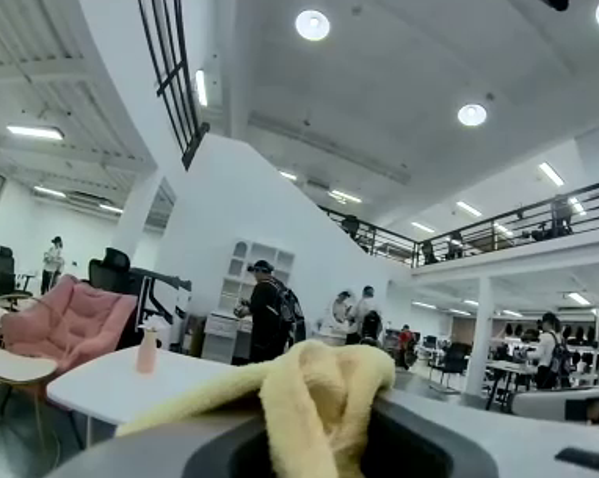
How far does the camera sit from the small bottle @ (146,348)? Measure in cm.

64.2

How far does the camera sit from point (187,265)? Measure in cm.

346.7

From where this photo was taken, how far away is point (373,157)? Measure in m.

7.216

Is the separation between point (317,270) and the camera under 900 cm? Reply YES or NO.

YES

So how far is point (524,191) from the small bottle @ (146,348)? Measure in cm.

876.5

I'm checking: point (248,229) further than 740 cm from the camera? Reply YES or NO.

NO

